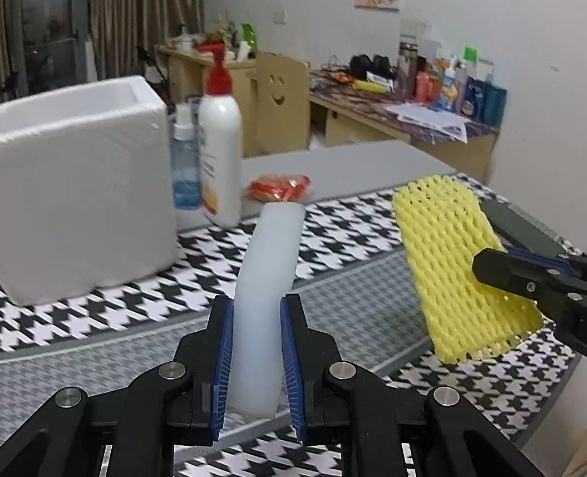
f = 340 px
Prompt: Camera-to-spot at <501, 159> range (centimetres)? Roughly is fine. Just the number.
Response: 109

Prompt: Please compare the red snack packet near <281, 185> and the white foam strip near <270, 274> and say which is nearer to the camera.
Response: white foam strip

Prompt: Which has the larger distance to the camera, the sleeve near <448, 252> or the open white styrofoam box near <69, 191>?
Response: open white styrofoam box

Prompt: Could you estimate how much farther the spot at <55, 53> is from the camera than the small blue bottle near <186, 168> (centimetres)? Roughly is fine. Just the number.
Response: 216

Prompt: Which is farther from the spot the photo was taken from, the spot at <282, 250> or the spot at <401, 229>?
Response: spot at <401, 229>

